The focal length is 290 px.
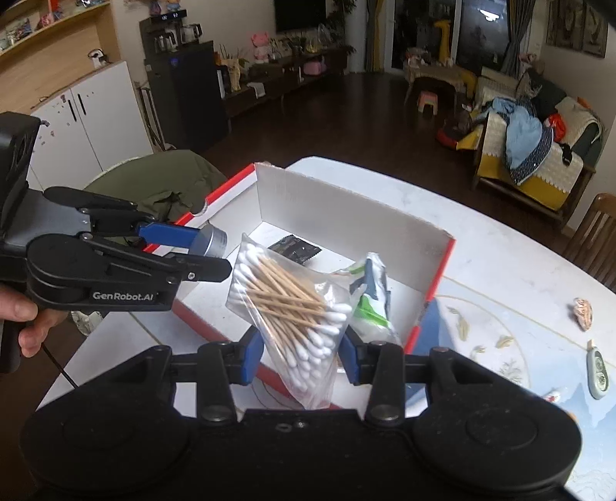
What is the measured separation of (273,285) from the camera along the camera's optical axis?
0.454 feet

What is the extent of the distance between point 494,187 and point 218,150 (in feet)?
6.761

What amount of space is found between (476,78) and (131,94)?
4.129 m

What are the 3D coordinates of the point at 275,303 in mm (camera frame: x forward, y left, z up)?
(136, 12, -19)

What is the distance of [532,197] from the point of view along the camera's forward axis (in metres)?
1.349

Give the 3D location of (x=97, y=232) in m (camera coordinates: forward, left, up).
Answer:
(0.170, 0.147, 0.023)

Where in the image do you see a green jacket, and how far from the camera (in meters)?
[166,181], 0.612 meters

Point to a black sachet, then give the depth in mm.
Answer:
(295, 249), 366 mm

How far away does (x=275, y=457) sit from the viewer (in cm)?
4.5

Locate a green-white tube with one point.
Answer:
(598, 368)

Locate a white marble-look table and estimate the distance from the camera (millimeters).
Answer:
(481,247), 406 millimeters

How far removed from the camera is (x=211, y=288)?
0.379m

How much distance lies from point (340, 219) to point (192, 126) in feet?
6.690

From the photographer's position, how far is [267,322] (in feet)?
0.450

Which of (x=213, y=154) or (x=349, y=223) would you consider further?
(x=213, y=154)

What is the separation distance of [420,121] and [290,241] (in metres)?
2.703

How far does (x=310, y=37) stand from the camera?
2833 millimetres

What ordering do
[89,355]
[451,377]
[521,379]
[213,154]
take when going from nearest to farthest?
[451,377] → [521,379] → [89,355] → [213,154]

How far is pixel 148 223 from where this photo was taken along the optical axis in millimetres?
197

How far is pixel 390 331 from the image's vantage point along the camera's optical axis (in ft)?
0.771

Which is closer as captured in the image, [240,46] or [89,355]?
[89,355]
